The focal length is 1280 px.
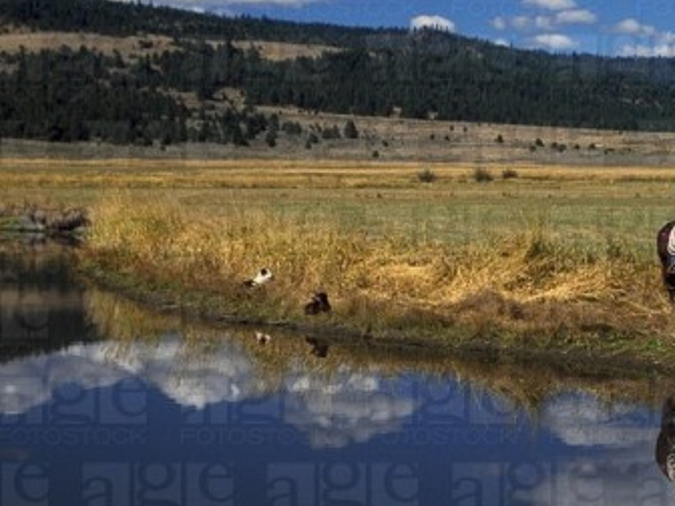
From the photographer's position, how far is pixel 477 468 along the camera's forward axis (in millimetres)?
12748

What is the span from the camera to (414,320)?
73.5 ft

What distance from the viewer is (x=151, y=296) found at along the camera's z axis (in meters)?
28.5

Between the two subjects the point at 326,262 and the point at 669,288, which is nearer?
the point at 669,288

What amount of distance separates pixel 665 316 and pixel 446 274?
5.24m

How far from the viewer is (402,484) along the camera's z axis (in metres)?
12.2

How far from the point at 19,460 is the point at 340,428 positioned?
3.54m

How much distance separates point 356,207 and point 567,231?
1531cm

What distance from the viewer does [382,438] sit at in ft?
46.5

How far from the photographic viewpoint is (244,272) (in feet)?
92.6

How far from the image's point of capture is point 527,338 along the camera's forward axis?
2061 cm

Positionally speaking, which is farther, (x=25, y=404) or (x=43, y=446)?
(x=25, y=404)

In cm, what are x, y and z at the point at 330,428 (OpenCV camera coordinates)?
(-7, 199, 1466)

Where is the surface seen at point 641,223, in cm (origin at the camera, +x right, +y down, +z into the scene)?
(1045, -99, 4334)

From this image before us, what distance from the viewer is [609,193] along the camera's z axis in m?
66.0

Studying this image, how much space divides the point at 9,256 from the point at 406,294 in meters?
20.2

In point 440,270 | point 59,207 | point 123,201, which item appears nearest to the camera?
point 440,270

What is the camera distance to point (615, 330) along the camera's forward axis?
66.3 feet

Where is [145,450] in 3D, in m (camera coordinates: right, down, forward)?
(-1.99, 2.06, 13.67)

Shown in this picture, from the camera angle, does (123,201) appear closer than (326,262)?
No

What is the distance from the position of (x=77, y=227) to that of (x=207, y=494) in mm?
39733

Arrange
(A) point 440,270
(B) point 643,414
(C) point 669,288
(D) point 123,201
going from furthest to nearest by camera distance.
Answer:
(D) point 123,201
(A) point 440,270
(C) point 669,288
(B) point 643,414

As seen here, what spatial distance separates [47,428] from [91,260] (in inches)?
824
